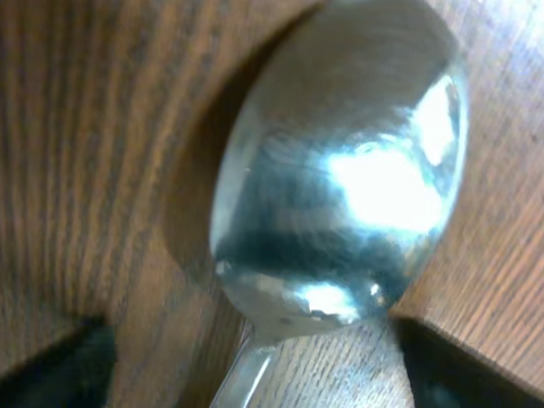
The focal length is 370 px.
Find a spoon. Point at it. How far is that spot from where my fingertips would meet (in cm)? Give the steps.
Where the fingertips would meet: at (256, 337), depth ≈ 9.5 cm
Spoon: at (340, 181), depth ≈ 6.3 cm
Ahead = object depth − fingertip depth = 6.3 − 9.5 = -3.2 cm
Right of the fingertips ≈ 1.4 cm
Down from the fingertips ≈ -3.8 cm
Distance = √(ahead² + right² + down²) = √((-3.2)² + 1.4² + (-3.8)²) = 5.2 cm
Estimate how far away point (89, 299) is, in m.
0.09
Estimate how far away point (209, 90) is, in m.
0.07
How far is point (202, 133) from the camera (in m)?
0.07
